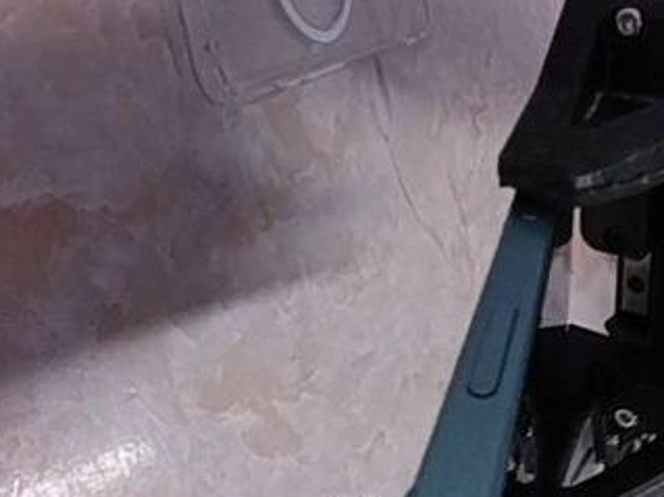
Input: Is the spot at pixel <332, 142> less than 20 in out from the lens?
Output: Yes.
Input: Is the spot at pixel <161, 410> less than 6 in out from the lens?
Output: No.
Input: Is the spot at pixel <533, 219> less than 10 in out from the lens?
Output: Yes.
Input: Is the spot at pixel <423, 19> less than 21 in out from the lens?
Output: Yes.
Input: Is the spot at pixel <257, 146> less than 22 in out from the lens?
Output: Yes.
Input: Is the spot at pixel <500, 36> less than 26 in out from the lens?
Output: Yes.
